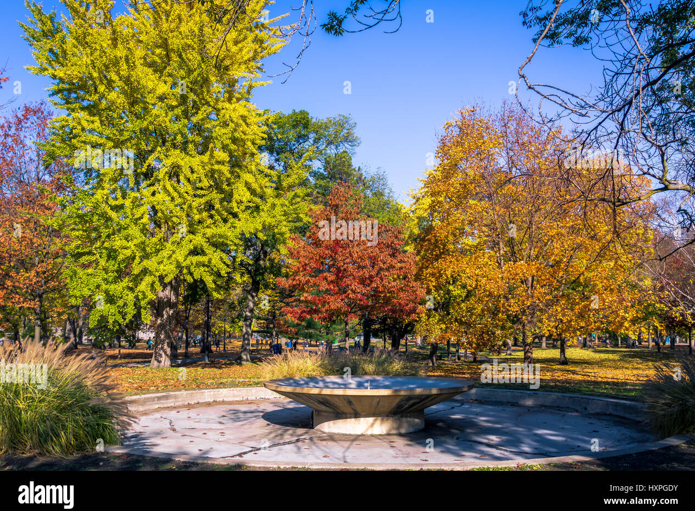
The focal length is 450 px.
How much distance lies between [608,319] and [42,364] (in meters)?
18.5

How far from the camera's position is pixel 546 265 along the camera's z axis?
1853 centimetres

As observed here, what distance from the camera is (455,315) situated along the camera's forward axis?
19830mm

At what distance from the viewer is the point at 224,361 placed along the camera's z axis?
28272 millimetres

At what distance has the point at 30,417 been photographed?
20.1 feet

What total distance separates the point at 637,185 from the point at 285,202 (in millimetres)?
13985

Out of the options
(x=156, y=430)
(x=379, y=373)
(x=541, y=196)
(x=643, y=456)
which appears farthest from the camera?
(x=541, y=196)

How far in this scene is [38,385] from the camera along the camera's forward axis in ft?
21.5

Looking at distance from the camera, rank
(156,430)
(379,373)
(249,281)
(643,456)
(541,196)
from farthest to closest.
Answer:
(249,281)
(541,196)
(379,373)
(156,430)
(643,456)

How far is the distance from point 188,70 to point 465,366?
20434mm

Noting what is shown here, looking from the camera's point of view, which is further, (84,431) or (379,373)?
(379,373)

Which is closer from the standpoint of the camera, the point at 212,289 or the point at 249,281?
the point at 212,289

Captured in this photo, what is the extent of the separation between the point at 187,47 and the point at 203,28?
179 cm

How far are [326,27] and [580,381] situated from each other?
16046 millimetres

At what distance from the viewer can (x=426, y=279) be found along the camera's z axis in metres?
20.0

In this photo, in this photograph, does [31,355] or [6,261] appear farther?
[6,261]

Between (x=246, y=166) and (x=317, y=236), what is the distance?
5309 mm

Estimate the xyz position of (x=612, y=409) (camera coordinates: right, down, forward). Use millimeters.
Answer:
(6257, 3630, 10707)

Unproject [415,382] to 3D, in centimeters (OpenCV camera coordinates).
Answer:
(160, 296, 1064)

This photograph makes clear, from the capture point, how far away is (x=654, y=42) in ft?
25.4

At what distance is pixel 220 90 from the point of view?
20562mm

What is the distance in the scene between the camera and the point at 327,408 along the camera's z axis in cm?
898

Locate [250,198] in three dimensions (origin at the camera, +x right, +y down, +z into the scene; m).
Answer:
(-4.24, -2.48, 19.90)
